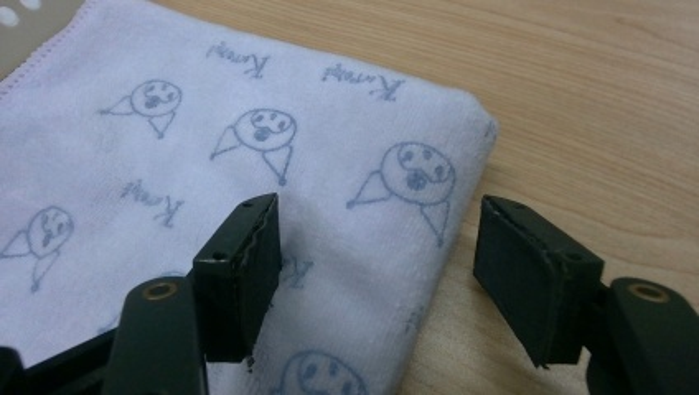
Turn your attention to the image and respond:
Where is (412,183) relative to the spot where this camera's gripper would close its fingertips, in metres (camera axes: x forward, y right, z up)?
(-0.017, 0.008, 0.010)

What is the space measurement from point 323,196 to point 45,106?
11.2 centimetres

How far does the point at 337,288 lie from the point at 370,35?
0.426ft

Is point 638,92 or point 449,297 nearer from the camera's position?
point 449,297

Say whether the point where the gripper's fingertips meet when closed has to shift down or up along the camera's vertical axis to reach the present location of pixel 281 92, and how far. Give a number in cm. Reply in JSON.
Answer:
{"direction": "up", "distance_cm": 4.1}

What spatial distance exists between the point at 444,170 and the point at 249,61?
0.080 metres

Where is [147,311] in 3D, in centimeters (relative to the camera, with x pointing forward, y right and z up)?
(5.7, -3.2, -1.8)

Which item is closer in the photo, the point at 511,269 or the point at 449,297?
the point at 511,269

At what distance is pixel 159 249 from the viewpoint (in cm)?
9.5

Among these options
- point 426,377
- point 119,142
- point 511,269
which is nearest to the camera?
point 511,269

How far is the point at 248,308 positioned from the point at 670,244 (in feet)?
0.398

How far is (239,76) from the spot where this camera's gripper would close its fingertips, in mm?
70

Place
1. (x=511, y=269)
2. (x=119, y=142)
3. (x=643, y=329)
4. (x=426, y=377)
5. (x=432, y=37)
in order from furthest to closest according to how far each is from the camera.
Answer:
1. (x=432, y=37)
2. (x=119, y=142)
3. (x=426, y=377)
4. (x=511, y=269)
5. (x=643, y=329)

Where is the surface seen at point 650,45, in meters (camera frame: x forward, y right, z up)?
(0.143, 0.121, 0.061)

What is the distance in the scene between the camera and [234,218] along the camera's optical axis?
76mm

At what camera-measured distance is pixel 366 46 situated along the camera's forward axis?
0.168 meters

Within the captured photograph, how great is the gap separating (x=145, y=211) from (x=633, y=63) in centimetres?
18.7

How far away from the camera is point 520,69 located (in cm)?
14.7

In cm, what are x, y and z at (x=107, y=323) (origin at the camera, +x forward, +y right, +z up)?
(8.5, -5.7, -3.0)

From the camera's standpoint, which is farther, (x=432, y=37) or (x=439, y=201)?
(x=432, y=37)

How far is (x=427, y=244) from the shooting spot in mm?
93

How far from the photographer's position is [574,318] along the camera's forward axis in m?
0.065

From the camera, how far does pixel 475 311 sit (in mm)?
105

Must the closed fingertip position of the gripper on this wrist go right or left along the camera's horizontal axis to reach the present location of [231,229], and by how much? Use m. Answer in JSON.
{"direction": "left", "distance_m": 0.032}

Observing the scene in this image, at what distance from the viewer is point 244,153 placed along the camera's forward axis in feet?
0.363

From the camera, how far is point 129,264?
104mm
